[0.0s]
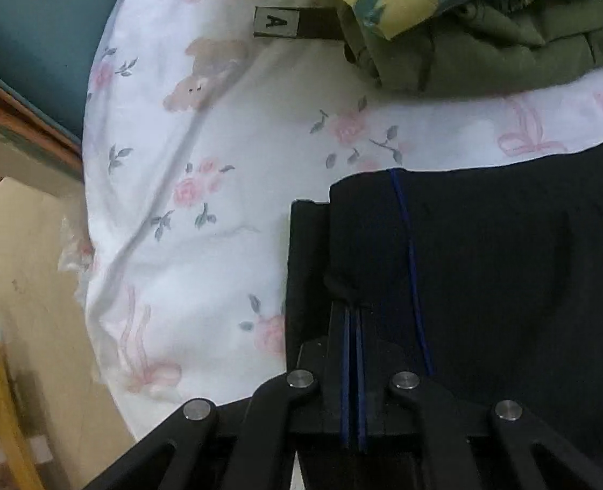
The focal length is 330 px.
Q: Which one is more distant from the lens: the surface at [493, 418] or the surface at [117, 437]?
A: surface at [117, 437]
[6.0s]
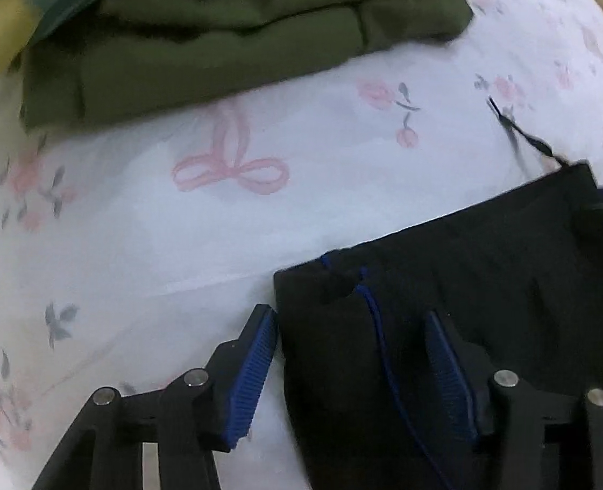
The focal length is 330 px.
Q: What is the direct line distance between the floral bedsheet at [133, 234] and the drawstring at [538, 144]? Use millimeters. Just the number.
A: 230
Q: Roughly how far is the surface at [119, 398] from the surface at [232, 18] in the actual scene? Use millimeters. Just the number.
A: 140
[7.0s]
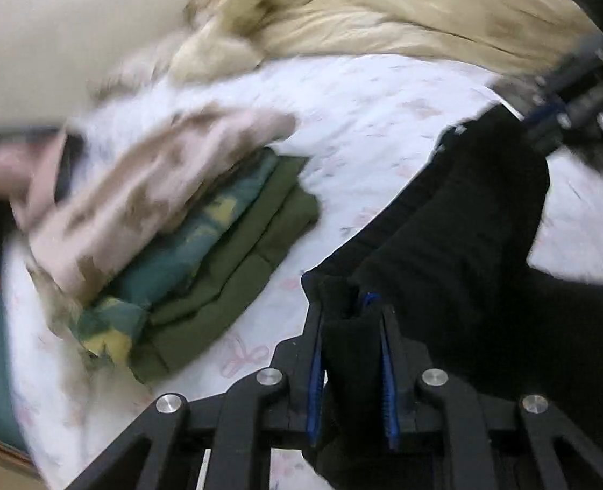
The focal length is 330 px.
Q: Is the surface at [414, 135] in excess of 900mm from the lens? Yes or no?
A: no
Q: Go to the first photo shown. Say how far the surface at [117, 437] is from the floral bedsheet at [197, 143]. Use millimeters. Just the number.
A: 225
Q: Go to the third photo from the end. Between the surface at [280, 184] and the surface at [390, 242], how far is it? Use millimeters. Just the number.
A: 76
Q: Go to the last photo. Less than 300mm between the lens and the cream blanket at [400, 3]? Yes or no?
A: no
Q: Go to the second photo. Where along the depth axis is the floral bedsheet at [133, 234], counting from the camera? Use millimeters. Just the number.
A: 124
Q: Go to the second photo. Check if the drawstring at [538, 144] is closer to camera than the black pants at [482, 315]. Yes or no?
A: no
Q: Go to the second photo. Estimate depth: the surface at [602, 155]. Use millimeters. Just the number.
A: 185
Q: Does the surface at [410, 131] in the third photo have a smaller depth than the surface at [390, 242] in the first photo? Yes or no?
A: no
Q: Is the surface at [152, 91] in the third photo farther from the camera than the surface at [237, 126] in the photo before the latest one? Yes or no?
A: yes
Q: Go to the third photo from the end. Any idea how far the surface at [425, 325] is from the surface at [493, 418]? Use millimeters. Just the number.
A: 94
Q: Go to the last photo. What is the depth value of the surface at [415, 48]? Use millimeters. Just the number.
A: 537
